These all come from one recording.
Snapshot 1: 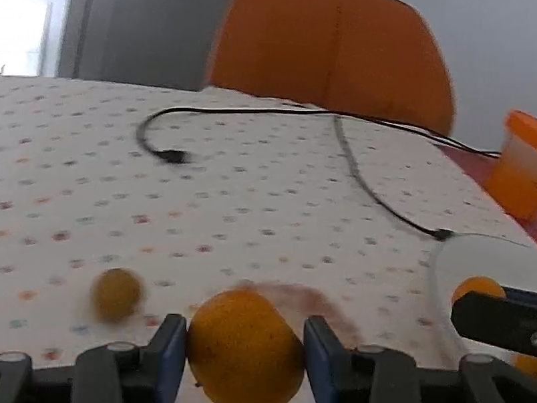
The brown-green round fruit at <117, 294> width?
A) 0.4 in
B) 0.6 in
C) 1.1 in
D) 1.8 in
C

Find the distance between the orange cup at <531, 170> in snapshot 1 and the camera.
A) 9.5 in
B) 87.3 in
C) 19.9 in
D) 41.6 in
C

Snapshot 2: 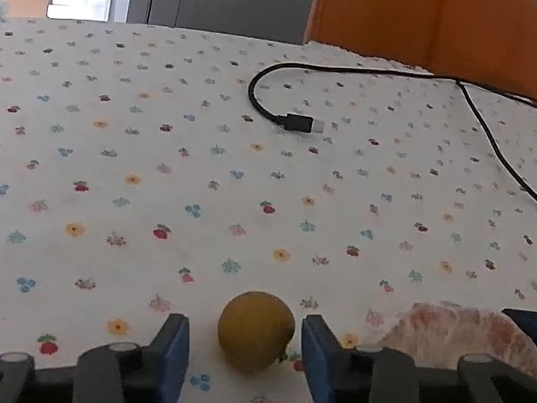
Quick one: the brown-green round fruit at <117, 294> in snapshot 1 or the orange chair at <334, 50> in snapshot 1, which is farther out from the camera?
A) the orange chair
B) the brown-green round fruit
A

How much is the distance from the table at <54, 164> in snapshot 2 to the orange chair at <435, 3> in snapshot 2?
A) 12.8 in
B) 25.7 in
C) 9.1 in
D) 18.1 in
B

